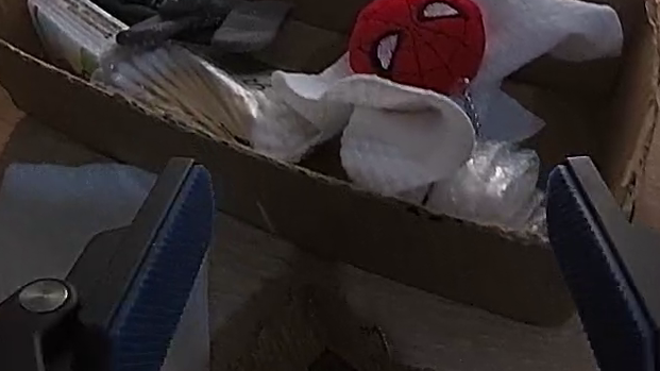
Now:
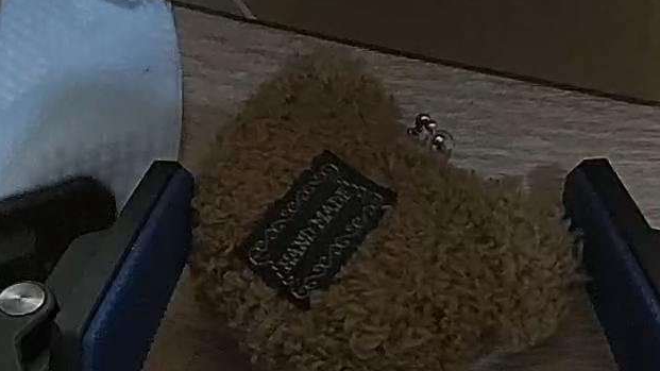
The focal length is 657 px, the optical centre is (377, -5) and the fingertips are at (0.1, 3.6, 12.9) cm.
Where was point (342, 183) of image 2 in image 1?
[337, 368]
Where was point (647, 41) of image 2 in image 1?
[542, 301]
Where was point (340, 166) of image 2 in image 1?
[336, 358]
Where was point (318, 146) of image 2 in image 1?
[322, 346]
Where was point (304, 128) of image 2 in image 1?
[312, 335]
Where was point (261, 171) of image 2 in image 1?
[288, 359]
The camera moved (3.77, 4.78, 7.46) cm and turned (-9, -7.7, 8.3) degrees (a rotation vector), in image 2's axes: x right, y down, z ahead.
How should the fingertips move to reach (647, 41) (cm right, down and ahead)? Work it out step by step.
In image 1: (542, 301)
Lens distortion: too large to triangulate
Depth by eye ≈ 11.5 cm
Right of the camera ≈ 5.0 cm
Down from the camera ≈ 0.9 cm
From the fingertips = (right, down, depth) - fingertips = (5.0, 0.9, 11.5) - (0.1, 3.6, 12.9) = (4.9, -2.7, -1.4) cm
Between the fingers? no
